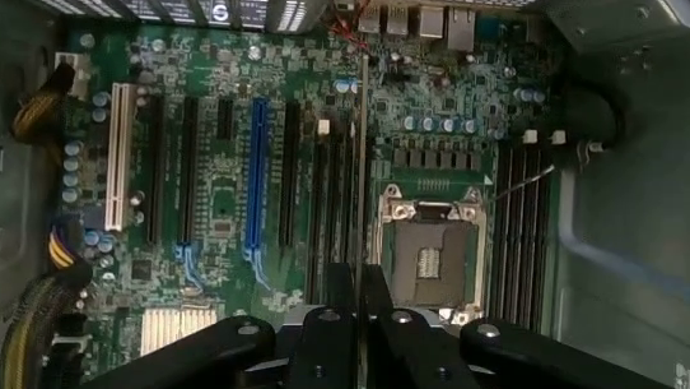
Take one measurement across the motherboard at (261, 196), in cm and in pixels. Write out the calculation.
Physical size ≈ 27.7 cm
Opposite edges: (59, 200), (495, 193)
Size in the image = √((495 - 59)² + (200 - 193)²) = 436 px
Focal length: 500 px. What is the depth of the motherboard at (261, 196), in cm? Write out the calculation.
Depth = focal length · physical size / size in the image = 500 · 27.7 / 436 = 31.8 cm
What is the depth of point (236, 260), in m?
0.314
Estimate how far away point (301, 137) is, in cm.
31.7
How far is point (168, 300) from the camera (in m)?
0.309
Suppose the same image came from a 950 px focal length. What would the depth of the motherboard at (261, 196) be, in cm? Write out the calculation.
Depth = focal length · physical size / size in the image = 950 · 27.7 / 436 = 60.4 cm
